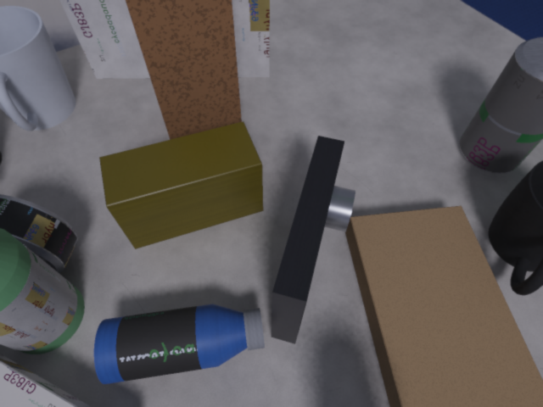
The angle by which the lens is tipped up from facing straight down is 33 deg.
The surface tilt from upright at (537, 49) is 90 deg.
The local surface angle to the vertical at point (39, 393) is 90 deg.
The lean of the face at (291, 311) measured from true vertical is 0 deg.
